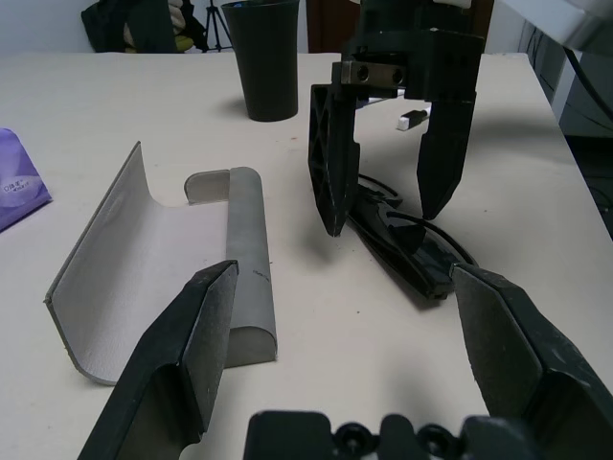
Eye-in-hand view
For the surface at (562, 173) and the sunglasses at (408, 251), which is farther from the camera? -> Looking at the surface at (562, 173) and the sunglasses at (408, 251), the one further back is the surface at (562, 173).
For the surface at (117, 359) and the surface at (361, 133), which is farther from the camera? -> Looking at the surface at (117, 359) and the surface at (361, 133), the one further back is the surface at (361, 133).
For the surface at (351, 391) and the surface at (511, 220), which is farther from the camera? -> Looking at the surface at (351, 391) and the surface at (511, 220), the one further back is the surface at (511, 220).
